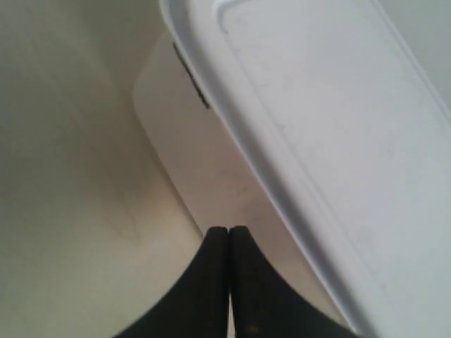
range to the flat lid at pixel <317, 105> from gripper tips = 6.1 centimeters
